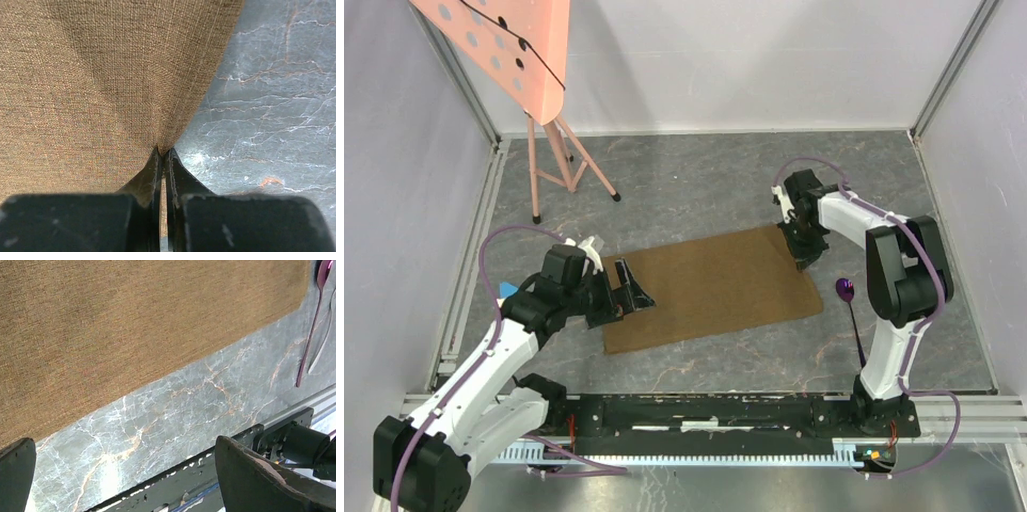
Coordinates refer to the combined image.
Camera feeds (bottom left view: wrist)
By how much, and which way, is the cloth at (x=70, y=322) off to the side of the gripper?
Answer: About 38 mm left.
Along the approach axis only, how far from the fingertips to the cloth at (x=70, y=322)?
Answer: Around 106 mm forward.
